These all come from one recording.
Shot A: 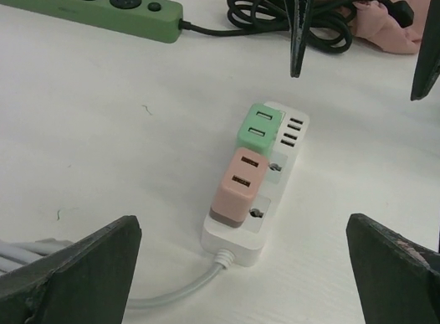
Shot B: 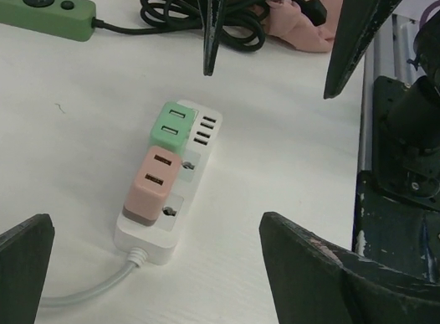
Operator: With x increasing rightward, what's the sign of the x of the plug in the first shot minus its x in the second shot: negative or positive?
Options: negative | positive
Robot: positive
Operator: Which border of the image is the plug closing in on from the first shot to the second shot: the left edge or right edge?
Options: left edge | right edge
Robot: left edge
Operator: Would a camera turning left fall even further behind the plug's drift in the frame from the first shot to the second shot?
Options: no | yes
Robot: no
